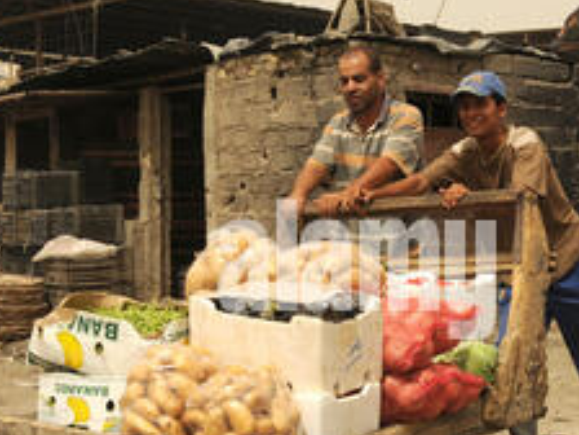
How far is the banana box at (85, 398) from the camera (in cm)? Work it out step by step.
Edge pixels: (35, 397), (119, 405)
Real size ~ 31.9 cm
Size in pixels = sqrt((119 - 35)**2 + (405 - 397)**2) = 84 px
Focal length ~ 1100 px
Distance = focal length * real size / size in pixels = 1100 * 31.9 / 84 = 417.7 cm
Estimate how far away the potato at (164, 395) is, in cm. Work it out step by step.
Edge pixels: (165, 378), (166, 414)
Real size ~ 12.4 cm
Size in pixels = sqrt((166 - 165)**2 + (414 - 378)**2) = 36 px
Distance = focal length * real size / size in pixels = 1100 * 12.4 / 36 = 378.9 cm
